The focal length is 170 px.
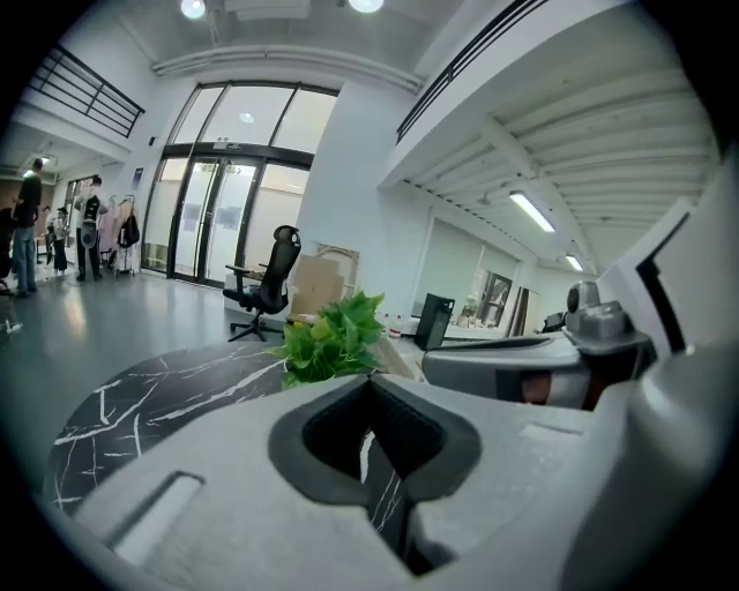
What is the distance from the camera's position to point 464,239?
11.670ft

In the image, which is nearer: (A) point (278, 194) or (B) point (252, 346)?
(B) point (252, 346)

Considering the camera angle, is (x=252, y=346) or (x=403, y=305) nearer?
(x=252, y=346)

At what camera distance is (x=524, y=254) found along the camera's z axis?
13.705 feet

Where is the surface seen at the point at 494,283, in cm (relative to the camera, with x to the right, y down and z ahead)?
(338.1, -27.2, 413.7)

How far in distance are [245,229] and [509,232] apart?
227.32 inches

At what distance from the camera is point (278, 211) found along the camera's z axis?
9.000 feet

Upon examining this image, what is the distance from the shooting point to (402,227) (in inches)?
120.84

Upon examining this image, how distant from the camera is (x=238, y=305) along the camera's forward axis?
2219 mm

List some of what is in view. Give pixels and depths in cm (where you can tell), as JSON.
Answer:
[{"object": "office chair", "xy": [267, 284], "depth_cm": 142.0}, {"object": "plant", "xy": [334, 338]}]

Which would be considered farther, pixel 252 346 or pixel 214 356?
pixel 252 346

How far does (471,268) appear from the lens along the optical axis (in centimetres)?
378.4

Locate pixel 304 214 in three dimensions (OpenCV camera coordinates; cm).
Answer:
(-106.5, -128.9, 258.8)

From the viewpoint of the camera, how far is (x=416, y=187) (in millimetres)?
2938

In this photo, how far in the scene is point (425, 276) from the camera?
3.470 meters

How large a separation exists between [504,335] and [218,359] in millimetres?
6412

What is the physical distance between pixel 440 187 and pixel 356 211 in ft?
5.164

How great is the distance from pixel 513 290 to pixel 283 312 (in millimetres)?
5912
